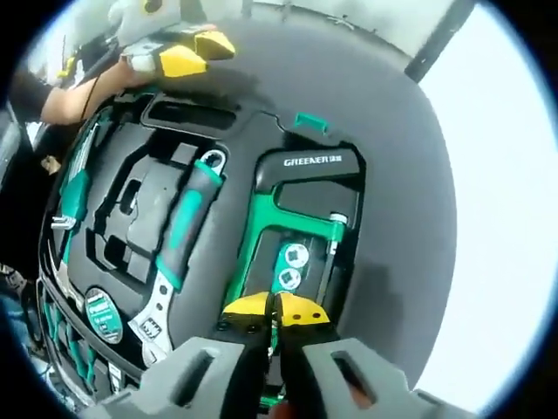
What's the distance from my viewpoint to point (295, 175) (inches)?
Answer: 5.7 in
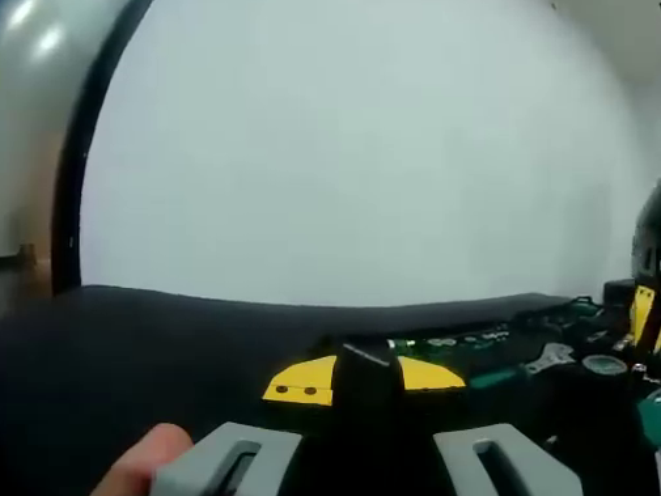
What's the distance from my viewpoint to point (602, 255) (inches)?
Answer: 31.9 in
